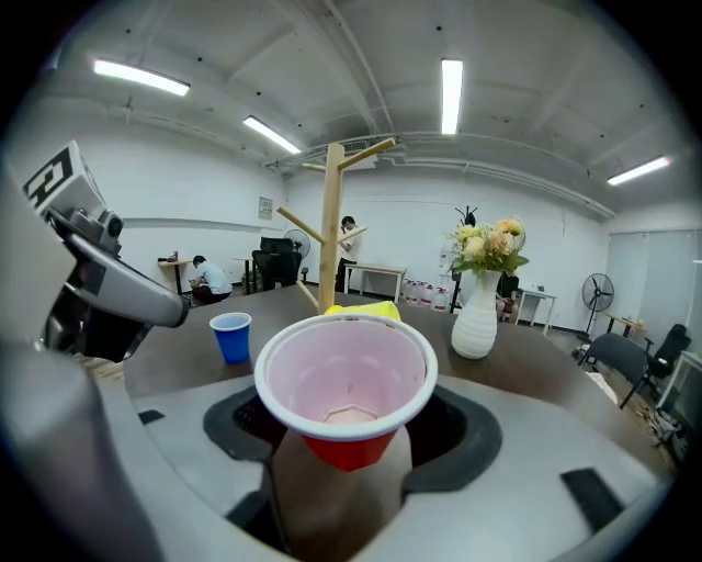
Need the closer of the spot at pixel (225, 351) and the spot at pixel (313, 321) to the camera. The spot at pixel (313, 321).
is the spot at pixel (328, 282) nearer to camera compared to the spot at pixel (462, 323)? Yes.
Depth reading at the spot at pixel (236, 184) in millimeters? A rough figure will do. 2764mm.
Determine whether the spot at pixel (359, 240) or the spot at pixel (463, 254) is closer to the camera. The spot at pixel (463, 254).
